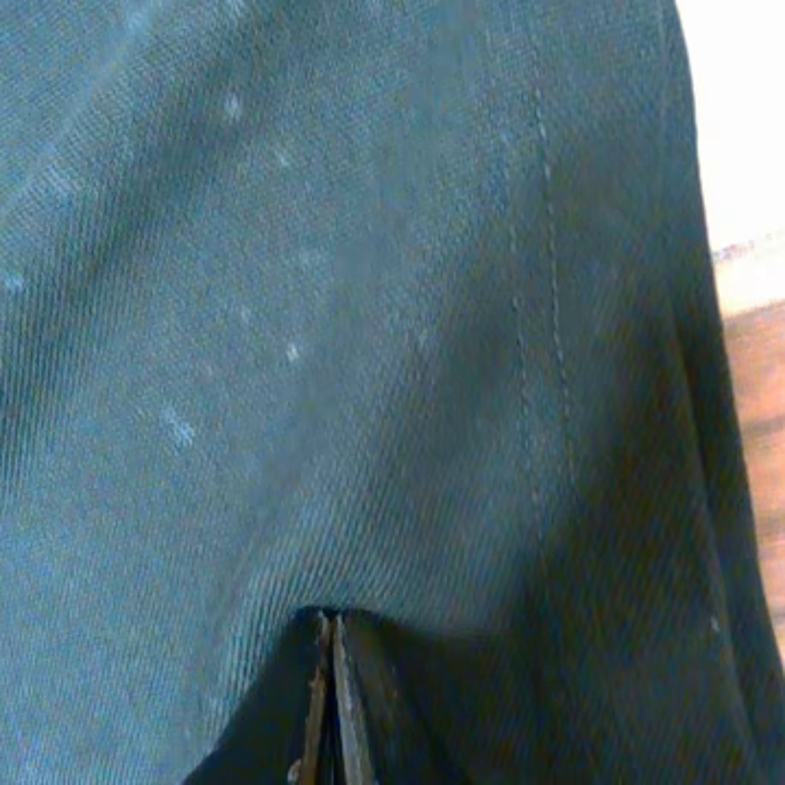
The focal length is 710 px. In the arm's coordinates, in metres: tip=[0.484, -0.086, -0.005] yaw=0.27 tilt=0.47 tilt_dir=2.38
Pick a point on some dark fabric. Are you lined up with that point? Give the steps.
Dark fabric: pixel (177, 308)
Where the gripper would land: (328, 649)
Error right in the image: about -0.024 m
Error up in the image: about 0.046 m
Image right, in the arm's axes = (cos(yaw), sin(yaw)) = (cos(0.27), sin(0.27)) = (0.964, 0.267)
Image up, in the arm's axes = (-sin(yaw), cos(yaw)) = (-0.267, 0.964)
Move = error right * image right + error up * image up = -0.024 * (0.964, 0.267) + 0.046 * (-0.267, 0.964) = (-0.035, 0.038) m
New position = tip + move = (0.484, -0.086) + (-0.035, 0.038) = (0.449, -0.048) m
Length of the move = sqrt((-0.035)^2 + 0.038^2) = 0.052 m
Lined up (within 0.02 m)? 0.052 >= 0.02, so no
